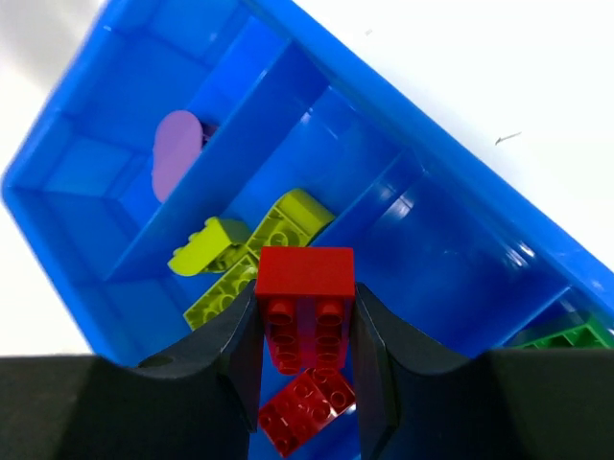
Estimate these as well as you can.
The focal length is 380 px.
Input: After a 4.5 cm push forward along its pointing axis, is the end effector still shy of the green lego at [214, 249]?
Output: yes
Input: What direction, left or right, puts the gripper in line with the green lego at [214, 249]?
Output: left
